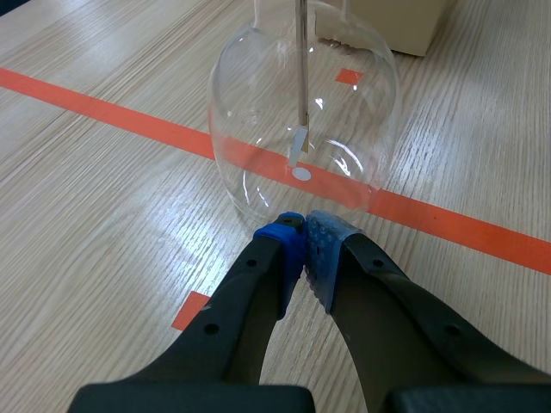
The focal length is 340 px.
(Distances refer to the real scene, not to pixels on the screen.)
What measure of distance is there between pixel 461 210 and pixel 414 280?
0.180ft

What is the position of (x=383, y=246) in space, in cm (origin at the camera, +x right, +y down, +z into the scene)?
(5.7, 1.8, 18.2)

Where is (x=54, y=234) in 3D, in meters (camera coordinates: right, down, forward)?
(-0.133, 0.013, 0.199)

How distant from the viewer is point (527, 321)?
0.511 feet

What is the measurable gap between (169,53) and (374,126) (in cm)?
19.5

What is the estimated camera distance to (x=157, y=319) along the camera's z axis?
16.8 cm

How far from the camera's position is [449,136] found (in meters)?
0.225

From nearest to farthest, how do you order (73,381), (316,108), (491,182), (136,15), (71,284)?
(73,381) → (71,284) → (491,182) → (316,108) → (136,15)

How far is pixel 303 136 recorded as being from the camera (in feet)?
0.742

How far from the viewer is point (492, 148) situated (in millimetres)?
217

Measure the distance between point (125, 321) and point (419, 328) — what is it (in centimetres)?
14.5

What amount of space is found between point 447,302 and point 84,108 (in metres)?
0.285

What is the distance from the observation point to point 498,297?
16.3cm

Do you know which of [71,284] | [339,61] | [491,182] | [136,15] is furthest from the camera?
[136,15]

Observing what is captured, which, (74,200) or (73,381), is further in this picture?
(74,200)

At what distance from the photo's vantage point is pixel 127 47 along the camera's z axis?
0.311m

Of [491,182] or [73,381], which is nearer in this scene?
[73,381]

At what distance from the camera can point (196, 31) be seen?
0.319 metres

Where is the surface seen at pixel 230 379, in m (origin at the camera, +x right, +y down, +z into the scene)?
(-0.009, 0.033, 0.066)

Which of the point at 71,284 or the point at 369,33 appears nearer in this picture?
the point at 71,284

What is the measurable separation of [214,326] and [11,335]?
0.152 meters

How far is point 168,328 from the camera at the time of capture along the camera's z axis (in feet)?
0.542

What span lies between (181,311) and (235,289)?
0.299 feet
